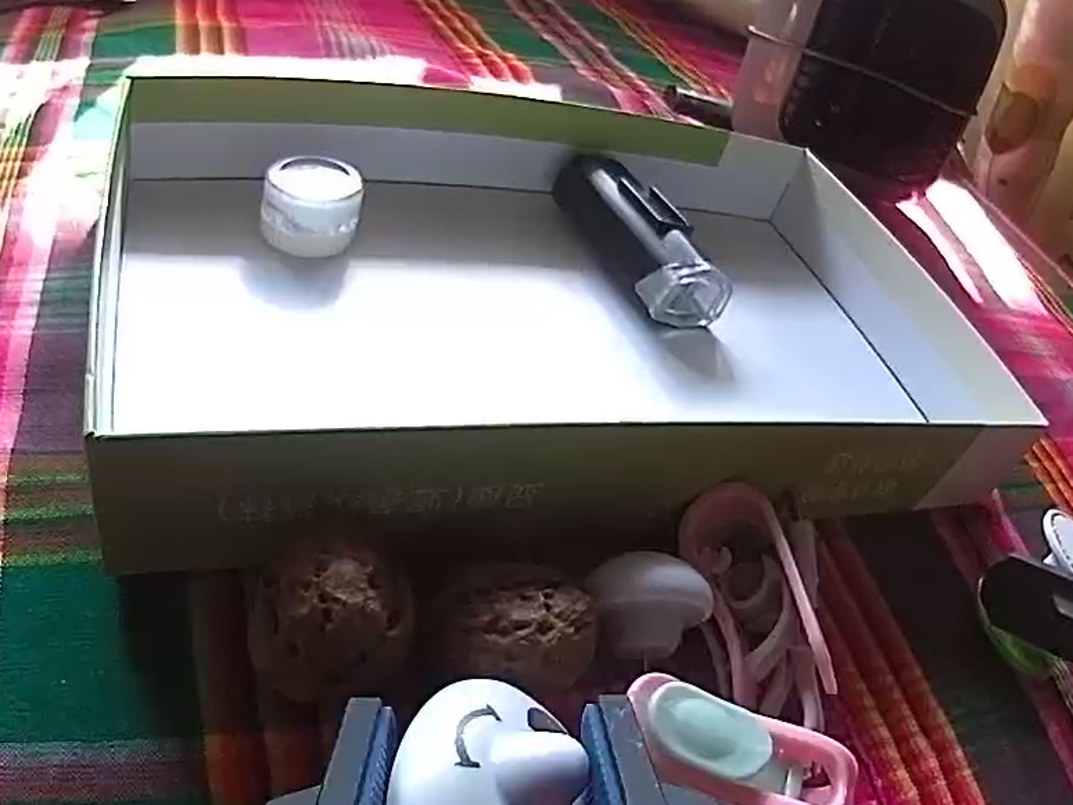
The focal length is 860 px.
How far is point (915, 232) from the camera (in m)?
0.374
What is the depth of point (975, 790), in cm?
16.5
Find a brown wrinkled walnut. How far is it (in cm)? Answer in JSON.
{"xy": [329, 611], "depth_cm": 12.6}
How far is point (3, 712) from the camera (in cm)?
12.6
